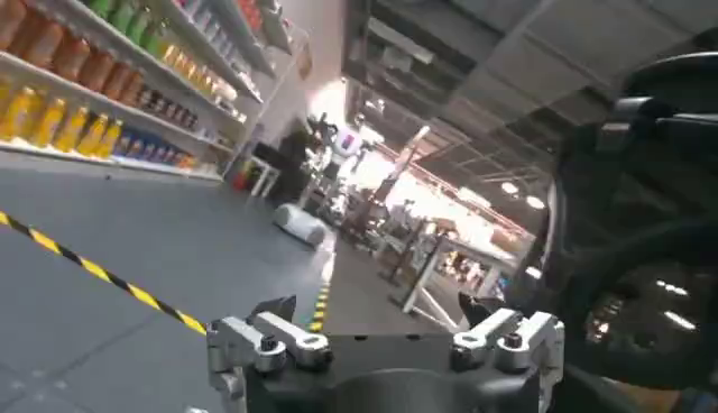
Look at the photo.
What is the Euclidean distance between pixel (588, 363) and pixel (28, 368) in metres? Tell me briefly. About 1.11 m apart.
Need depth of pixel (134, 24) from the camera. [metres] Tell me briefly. 1.77 m from the camera.
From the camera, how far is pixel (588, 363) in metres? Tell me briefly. 0.72 m from the camera.
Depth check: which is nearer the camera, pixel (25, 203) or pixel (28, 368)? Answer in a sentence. Pixel (28, 368) is in front.
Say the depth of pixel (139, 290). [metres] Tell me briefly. Estimated at 1.26 m.
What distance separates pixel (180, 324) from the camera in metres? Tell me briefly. Somewhere near 1.20 m.
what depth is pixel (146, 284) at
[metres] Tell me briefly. Maybe 1.32 m.
